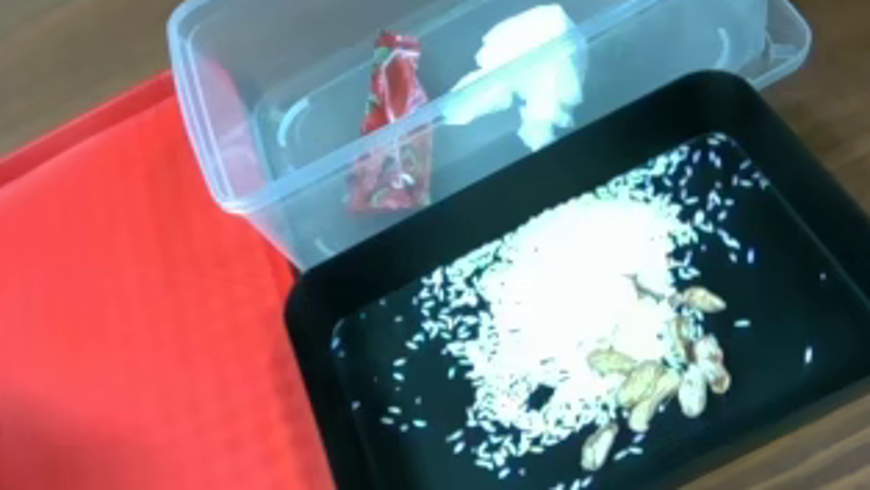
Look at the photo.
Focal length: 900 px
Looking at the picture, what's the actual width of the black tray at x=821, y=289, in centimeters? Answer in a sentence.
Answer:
The true width of the black tray at x=821, y=289 is 18.3 cm.
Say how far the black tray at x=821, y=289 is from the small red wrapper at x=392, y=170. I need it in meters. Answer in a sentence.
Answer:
The distance of the black tray at x=821, y=289 from the small red wrapper at x=392, y=170 is about 0.214 m.
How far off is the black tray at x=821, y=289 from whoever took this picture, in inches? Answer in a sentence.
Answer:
The camera sees the black tray at x=821, y=289 at a depth of 16.6 in.
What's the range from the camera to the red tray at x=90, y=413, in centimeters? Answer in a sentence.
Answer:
Relative to the camera, the red tray at x=90, y=413 sits at a depth of 52.5 cm.
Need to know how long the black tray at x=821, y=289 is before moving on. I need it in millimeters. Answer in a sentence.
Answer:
The span of the black tray at x=821, y=289 along its longest direction is 270 mm.
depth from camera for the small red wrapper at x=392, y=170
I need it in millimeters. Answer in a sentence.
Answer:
Along the camera's viewing axis, the small red wrapper at x=392, y=170 is 454 mm out.
